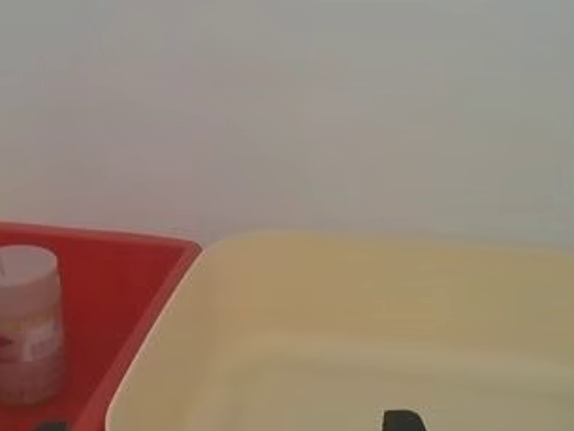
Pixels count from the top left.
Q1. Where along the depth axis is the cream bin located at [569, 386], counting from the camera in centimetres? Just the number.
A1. 46.0

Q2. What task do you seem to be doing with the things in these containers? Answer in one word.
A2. Sorting

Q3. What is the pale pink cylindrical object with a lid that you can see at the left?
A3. It is a small plastic jar or bottle with a label.

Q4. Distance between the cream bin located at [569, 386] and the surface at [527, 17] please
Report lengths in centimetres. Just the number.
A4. 22.3

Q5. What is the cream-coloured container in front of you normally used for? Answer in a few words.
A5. Holding or storing items

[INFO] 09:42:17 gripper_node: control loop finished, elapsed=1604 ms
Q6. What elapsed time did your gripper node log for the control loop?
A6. The logged elapsed time was 1604 ms.

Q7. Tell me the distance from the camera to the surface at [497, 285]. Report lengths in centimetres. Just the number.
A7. 46.7

